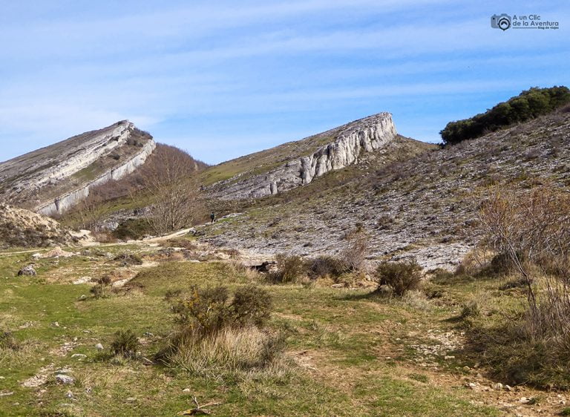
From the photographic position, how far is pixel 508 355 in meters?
8.73

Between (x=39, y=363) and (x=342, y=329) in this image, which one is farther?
(x=342, y=329)

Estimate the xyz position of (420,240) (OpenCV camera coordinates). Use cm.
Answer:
(782, 186, 2622)

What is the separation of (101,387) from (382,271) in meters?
10.8

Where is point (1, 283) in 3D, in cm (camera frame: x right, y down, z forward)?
(-1224, 326, 1962)

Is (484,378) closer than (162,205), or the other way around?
(484,378)

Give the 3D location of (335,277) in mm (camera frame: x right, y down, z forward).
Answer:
(2435, 3288, 21750)

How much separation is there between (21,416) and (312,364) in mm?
5157

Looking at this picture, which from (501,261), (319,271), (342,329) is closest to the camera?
(342,329)

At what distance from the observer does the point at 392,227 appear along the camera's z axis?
31438mm

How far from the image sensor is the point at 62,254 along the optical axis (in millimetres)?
28250

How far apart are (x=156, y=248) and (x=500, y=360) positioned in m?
29.7

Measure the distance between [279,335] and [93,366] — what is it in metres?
3.59

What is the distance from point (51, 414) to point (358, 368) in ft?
17.8

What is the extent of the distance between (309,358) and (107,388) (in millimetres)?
4108

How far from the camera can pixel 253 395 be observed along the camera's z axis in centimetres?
732

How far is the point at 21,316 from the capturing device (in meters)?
13.6

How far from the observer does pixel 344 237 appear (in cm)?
3234

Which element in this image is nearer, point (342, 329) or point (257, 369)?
point (257, 369)

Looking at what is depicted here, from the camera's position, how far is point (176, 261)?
2661cm

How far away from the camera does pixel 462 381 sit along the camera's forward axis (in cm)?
820

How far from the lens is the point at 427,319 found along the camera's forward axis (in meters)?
12.6

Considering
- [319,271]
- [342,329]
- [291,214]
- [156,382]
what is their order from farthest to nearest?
[291,214] > [319,271] > [342,329] > [156,382]
